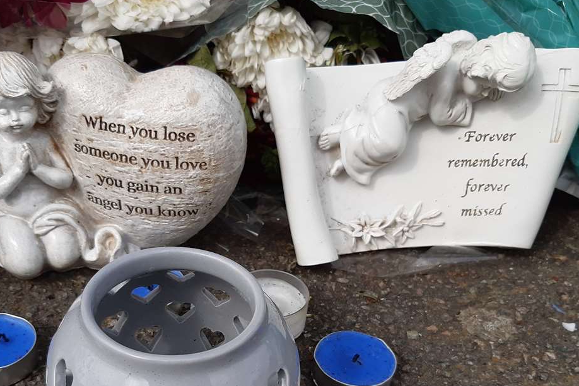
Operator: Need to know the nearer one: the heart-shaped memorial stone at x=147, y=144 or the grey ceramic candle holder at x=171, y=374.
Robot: Of the heart-shaped memorial stone at x=147, y=144 and the grey ceramic candle holder at x=171, y=374, the camera is closer to the grey ceramic candle holder.
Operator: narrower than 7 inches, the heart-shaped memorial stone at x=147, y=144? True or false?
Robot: True
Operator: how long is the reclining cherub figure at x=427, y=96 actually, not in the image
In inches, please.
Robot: Measured end to end, the reclining cherub figure at x=427, y=96 is approximately 4.4 inches.
